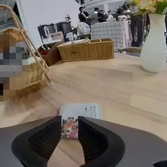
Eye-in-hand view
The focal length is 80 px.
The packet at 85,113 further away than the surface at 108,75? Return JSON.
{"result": false}
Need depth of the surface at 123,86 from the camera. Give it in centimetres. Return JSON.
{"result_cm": 23.3}
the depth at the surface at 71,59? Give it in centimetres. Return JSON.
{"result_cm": 44.5}
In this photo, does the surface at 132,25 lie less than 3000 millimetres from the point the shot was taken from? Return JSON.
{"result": true}
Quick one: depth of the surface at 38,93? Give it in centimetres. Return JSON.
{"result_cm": 25.3}
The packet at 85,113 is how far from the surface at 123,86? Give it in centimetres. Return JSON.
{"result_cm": 14.5}
